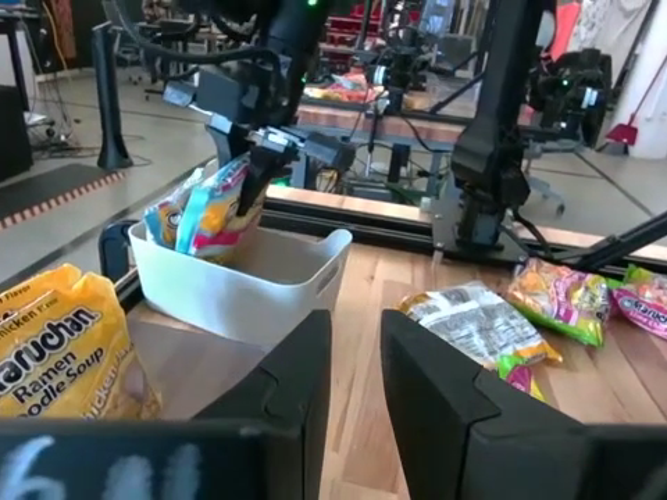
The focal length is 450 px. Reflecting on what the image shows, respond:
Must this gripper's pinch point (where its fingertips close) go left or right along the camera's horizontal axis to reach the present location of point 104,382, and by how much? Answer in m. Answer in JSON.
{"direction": "left", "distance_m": 0.147}

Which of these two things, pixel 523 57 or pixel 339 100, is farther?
pixel 339 100

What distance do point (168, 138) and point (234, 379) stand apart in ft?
14.115

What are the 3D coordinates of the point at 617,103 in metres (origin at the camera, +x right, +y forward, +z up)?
(3.294, 5.296, 1.701)

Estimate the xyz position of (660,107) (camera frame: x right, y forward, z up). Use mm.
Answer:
(3581, 5007, 1560)

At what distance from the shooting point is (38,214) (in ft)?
8.377

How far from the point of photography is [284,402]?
6.2 centimetres

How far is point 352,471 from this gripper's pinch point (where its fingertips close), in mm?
241

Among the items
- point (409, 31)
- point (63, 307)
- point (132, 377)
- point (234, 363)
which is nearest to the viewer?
point (63, 307)

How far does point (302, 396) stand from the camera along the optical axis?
64mm

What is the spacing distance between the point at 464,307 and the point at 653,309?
0.763ft

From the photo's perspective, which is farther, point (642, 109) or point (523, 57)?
point (642, 109)

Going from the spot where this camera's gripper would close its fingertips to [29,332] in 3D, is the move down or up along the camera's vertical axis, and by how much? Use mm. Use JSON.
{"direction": "down", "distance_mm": 26}

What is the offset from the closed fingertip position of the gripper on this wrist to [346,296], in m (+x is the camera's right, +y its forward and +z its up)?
(0.008, 0.404, -0.033)

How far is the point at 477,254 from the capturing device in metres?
0.605

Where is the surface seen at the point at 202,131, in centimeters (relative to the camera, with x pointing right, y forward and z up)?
(-136.3, 462.1, 122.8)

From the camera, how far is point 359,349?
0.430 metres

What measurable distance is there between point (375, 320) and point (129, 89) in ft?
21.326

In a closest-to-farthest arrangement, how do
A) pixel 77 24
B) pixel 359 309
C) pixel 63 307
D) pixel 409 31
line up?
pixel 63 307 → pixel 359 309 → pixel 409 31 → pixel 77 24

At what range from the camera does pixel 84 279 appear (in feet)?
0.919

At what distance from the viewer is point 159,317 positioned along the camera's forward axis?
0.438 metres

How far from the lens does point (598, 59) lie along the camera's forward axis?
1.582 meters

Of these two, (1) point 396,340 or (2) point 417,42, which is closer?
(1) point 396,340

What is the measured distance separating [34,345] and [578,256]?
0.612 metres

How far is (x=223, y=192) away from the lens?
0.400 m

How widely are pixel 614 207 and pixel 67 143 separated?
4.430 meters

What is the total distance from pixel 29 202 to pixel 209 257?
2881mm
